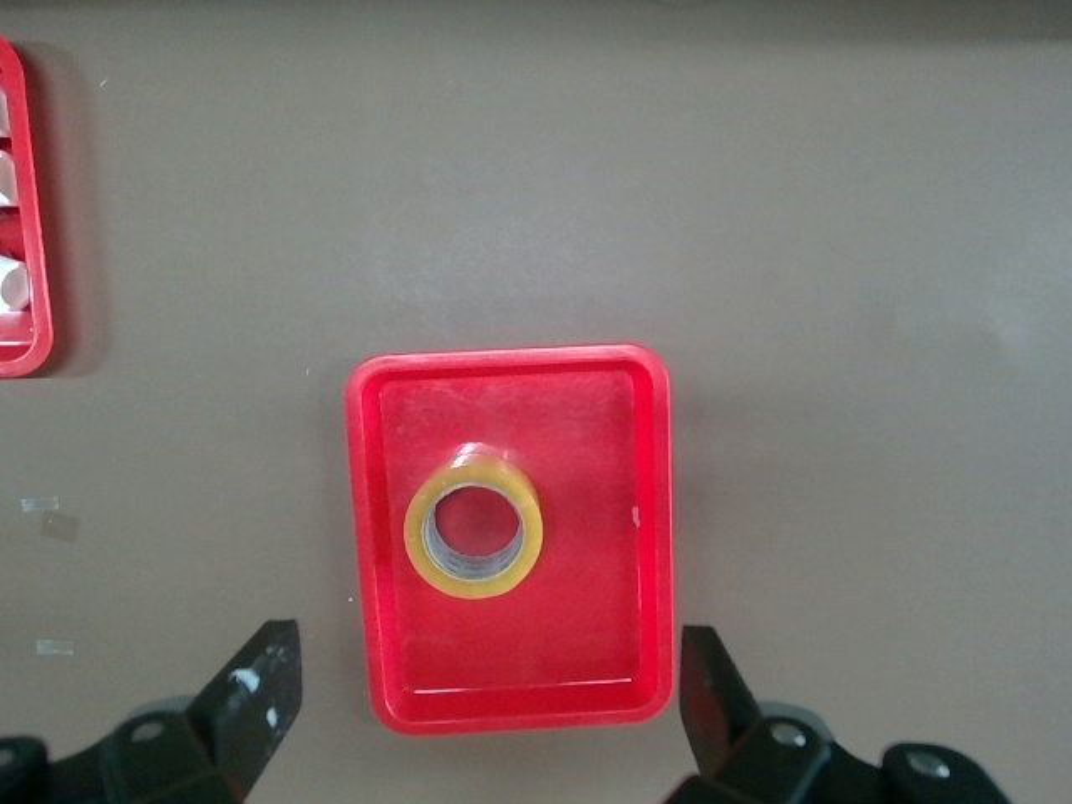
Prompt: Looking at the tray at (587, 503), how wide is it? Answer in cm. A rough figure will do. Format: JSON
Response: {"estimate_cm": 27}

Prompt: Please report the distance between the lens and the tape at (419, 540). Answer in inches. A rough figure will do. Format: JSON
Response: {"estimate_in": 20}

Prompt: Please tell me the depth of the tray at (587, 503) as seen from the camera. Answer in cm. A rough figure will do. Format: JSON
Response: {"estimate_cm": 57}

